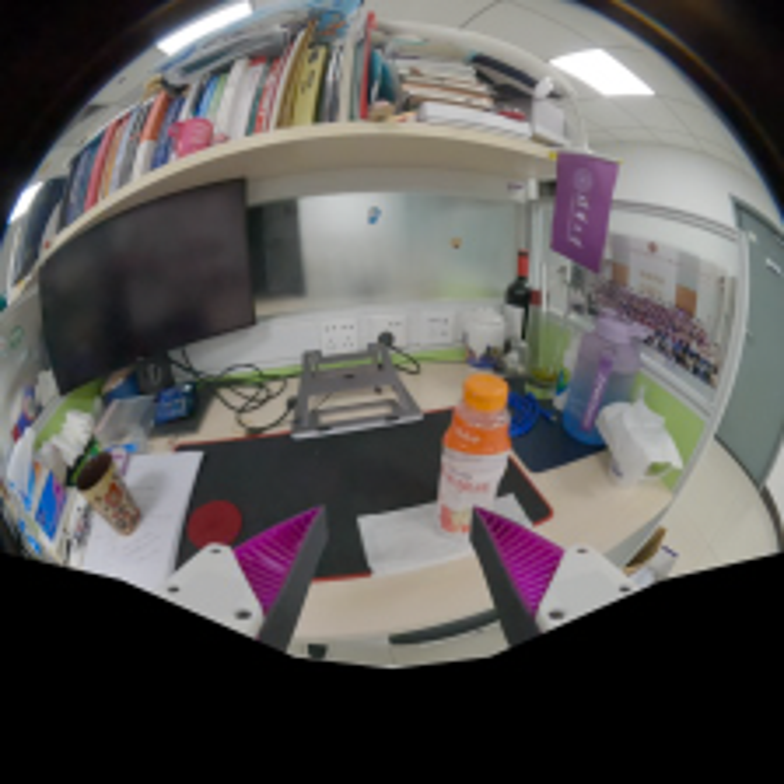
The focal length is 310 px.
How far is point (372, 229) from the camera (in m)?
0.616
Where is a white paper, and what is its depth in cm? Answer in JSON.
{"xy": [414, 540], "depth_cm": 32.7}
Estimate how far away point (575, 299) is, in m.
0.535
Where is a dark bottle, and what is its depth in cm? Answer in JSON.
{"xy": [526, 316], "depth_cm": 67.2}
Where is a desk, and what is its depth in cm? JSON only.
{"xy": [596, 519], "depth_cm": 31.5}
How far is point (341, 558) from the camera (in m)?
0.306
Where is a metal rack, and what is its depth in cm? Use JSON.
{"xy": [355, 386], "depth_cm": 58.4}
